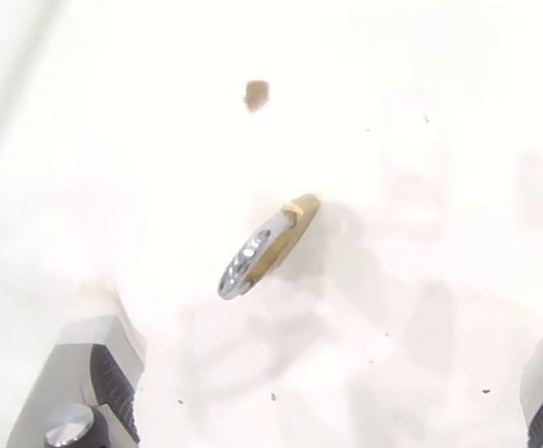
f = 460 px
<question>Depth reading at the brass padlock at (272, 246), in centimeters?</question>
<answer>That's 16.4 cm.</answer>
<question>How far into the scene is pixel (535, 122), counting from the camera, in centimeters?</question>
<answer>17.3 cm from the camera.</answer>
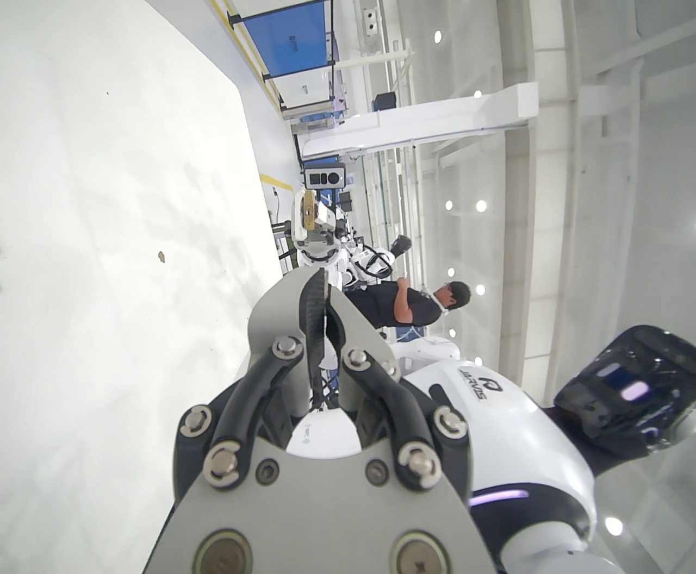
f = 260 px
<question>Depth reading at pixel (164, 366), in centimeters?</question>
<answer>That's 29.8 cm.</answer>
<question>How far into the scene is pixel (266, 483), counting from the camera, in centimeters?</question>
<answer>5.8 cm from the camera.</answer>
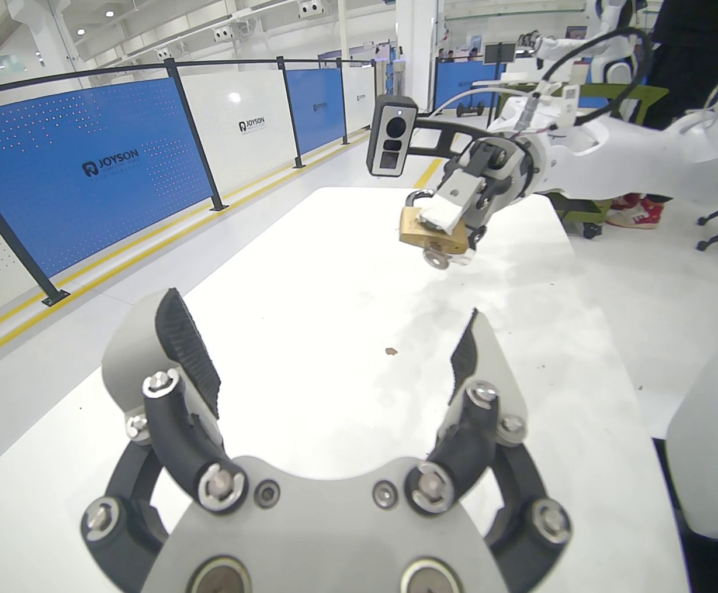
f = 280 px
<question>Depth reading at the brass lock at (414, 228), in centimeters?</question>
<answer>That's 18.8 cm.</answer>
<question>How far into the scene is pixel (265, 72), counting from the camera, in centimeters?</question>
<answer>277.7 cm from the camera.</answer>
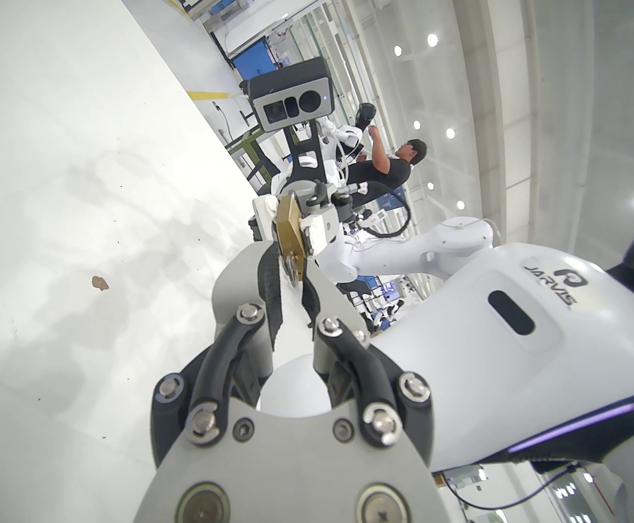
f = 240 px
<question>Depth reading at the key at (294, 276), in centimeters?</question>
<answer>That's 14.5 cm.</answer>
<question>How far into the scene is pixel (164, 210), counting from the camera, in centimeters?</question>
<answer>31.0 cm from the camera.</answer>
